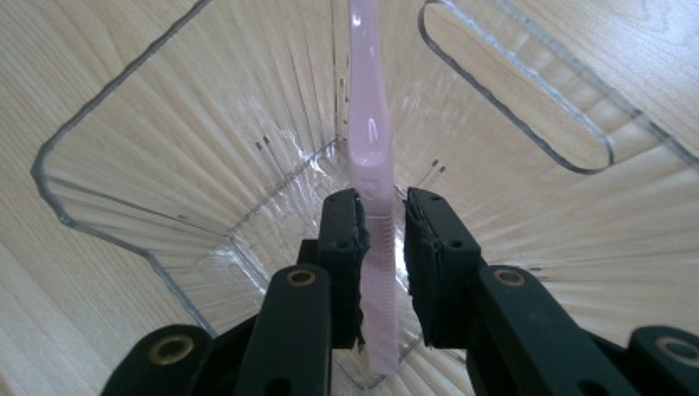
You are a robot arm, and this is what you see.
### How far is the surface at column 617, row 237 to the surface at column 49, row 36? A rough figure will do.
about 31 centimeters

### Can you tell how far the surface at column 49, row 36 is from the camera? A rough figure will do.
about 20 centimeters

### I want to know how far the surface at column 681, row 222 is from the camera. A rough figure will do.
about 18 centimeters

### the depth at the surface at column 543, row 229? A rough figure will do.
about 18 centimeters

### Is the surface at column 208, row 250 less than 40 centimeters out from the lens? (yes/no)
yes

### How far away from the viewer does the surface at column 20, row 69 sit? A rough figure will do.
about 19 centimeters

### Say the depth of the surface at column 364, row 371. A rough figure will do.
about 16 centimeters

